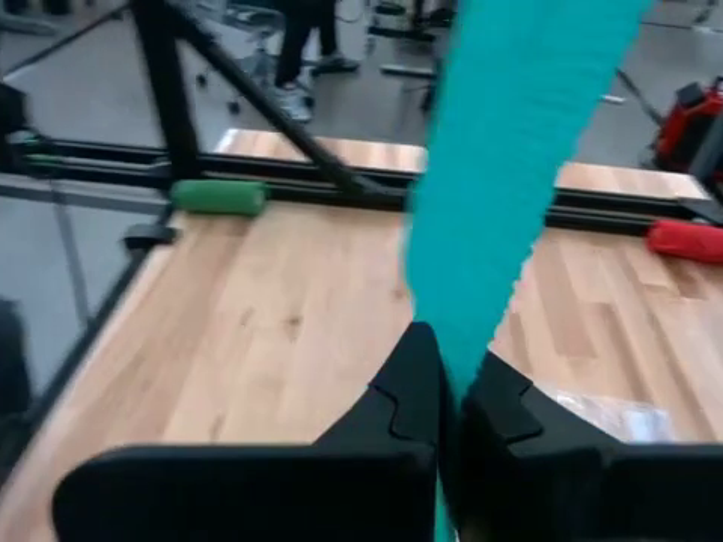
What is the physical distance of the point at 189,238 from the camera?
0.598 meters

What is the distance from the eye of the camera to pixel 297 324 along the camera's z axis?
50.6 centimetres

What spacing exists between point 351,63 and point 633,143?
1772 mm

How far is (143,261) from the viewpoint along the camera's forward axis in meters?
0.566

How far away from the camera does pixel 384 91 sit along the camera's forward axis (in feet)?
9.779

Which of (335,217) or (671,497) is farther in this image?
(335,217)

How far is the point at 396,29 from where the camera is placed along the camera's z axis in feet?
11.111

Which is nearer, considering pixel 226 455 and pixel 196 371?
pixel 226 455

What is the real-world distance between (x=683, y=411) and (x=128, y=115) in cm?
277.2

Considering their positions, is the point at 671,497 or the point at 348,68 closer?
the point at 671,497

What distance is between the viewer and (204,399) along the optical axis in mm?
437

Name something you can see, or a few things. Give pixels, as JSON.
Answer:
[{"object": "strip", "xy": [500, 166]}]

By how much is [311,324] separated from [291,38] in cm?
232.0

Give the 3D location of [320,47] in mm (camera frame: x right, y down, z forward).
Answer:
(-253, -1383, 3005)

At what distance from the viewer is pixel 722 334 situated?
51.6 centimetres

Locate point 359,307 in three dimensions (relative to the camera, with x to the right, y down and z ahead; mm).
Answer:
(-2, 40, 526)

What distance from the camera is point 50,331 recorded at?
4.952 feet

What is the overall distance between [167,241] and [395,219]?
283 millimetres
